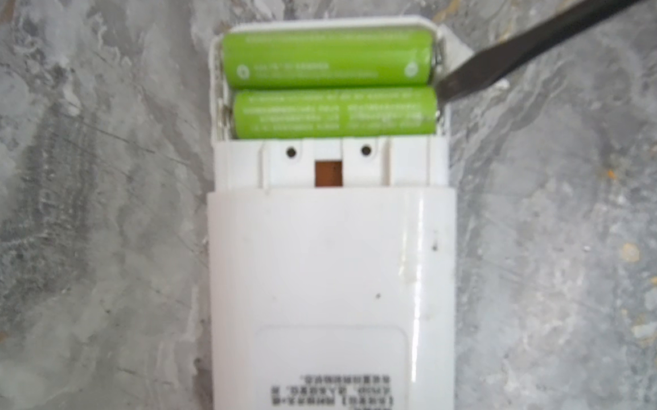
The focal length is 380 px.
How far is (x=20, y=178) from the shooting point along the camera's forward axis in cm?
10.2

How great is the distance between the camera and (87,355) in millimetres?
98

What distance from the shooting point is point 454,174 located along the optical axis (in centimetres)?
9.3

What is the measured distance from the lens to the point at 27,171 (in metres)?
0.10

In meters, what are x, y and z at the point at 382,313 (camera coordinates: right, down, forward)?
(0.011, 0.021, 0.075)

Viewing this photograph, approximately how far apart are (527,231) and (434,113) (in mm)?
36

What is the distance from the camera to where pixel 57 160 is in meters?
0.10

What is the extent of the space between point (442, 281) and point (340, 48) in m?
0.05

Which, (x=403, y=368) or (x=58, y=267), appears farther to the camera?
(x=58, y=267)

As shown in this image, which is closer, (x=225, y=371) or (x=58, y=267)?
(x=225, y=371)

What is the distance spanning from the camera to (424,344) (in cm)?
7.5

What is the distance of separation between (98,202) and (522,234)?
10.6 cm

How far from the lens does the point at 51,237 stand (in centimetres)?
10.1

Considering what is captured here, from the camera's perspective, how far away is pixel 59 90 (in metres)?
0.10

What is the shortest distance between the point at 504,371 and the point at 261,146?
0.249ft

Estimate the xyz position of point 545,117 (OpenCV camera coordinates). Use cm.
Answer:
(5.1, -1.8, 9.3)

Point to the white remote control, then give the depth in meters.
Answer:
[331, 277], 0.076 meters

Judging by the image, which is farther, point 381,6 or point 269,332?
point 381,6
